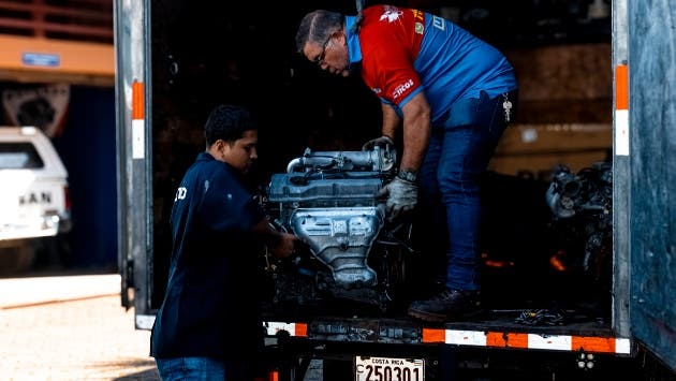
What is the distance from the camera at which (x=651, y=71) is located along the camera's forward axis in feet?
13.7

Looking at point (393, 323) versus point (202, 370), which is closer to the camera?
point (202, 370)

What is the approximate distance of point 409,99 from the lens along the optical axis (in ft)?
16.8

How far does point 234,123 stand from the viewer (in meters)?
4.45

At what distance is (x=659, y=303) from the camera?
411cm

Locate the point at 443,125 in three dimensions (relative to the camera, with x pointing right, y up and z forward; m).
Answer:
(0.56, 0.34, 5.47)

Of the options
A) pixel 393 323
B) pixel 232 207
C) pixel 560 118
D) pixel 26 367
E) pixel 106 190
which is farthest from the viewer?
pixel 106 190

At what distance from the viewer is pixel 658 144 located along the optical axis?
412 centimetres

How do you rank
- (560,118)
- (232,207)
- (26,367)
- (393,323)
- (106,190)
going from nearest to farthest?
(232,207) < (393,323) < (26,367) < (560,118) < (106,190)

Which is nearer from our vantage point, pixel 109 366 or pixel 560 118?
pixel 109 366

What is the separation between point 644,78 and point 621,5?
42 cm

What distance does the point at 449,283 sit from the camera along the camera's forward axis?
5180 mm

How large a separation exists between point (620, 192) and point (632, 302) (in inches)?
19.0

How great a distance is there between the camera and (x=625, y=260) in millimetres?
4609

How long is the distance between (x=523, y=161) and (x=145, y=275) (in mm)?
9552

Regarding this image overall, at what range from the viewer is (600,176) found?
20.5ft

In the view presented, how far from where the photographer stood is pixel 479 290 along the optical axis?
5.24m

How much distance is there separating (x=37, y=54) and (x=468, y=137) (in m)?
11.8

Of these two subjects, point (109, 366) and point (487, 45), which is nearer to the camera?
point (487, 45)

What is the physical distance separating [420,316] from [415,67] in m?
1.29

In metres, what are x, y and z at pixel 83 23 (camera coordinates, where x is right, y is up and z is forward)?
(-4.08, 2.68, 16.66)

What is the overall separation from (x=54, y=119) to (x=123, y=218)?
11.8 meters

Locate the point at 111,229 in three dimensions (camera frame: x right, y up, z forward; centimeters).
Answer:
(-383, -65, 1756)
